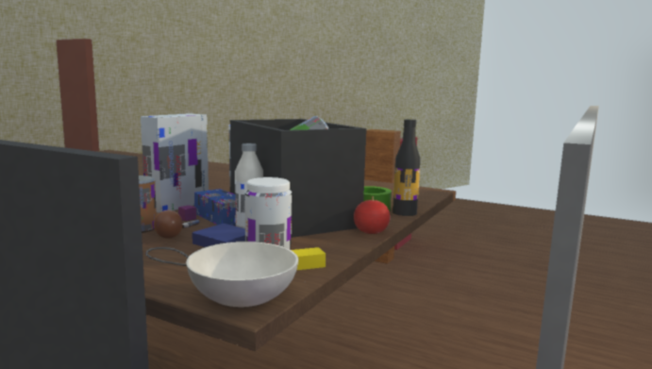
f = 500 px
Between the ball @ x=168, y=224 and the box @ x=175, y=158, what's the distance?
About 10.9 inches.

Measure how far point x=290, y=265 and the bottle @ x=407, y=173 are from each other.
Straight line: 20.9 inches.

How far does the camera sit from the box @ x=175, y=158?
Its depth is about 47.5 inches.

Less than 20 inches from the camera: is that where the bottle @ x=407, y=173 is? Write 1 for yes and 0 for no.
0

